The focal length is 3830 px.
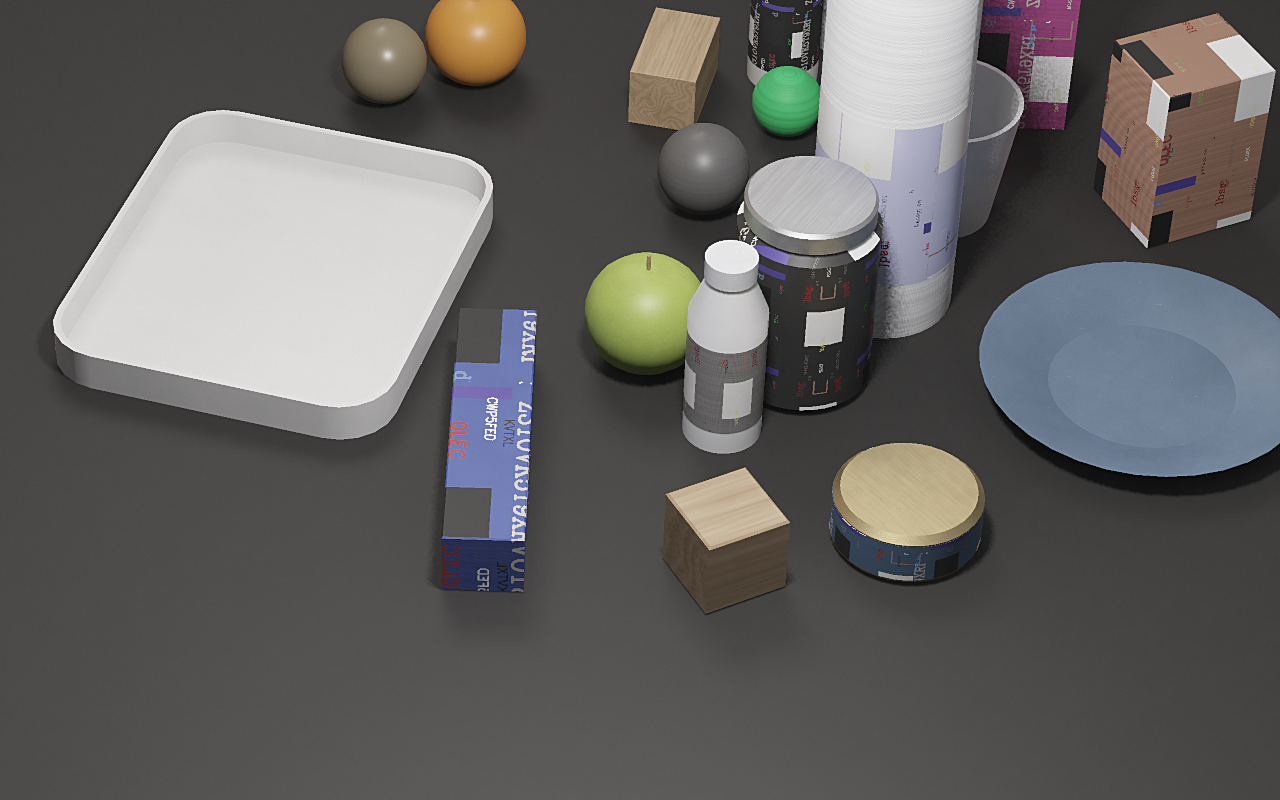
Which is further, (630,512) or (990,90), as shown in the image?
(990,90)

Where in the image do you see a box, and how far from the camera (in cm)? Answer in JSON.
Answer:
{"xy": [489, 451], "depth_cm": 213.0}

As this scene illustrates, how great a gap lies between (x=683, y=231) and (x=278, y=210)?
0.25 metres

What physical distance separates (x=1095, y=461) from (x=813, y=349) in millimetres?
172

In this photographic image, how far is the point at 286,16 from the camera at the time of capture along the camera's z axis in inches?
98.70

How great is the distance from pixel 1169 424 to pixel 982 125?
0.828 feet

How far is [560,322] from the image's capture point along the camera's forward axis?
2.28 m

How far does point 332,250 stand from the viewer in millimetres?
2319

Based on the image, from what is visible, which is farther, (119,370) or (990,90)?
(990,90)

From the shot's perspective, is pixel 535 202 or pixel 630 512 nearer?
pixel 630 512

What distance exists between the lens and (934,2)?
2.12m

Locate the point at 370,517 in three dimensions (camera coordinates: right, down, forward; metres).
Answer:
(-0.151, 0.066, 2.144)

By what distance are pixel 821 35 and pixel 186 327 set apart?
491 millimetres

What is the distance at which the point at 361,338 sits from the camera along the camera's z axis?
2257 mm

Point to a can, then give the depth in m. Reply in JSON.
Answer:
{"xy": [906, 512], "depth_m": 2.110}

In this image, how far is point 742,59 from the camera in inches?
97.91

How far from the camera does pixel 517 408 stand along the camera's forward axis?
2158mm

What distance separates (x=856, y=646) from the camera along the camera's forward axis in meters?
2.08

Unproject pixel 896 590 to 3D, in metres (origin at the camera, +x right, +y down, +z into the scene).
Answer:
(0.142, 0.105, 2.113)
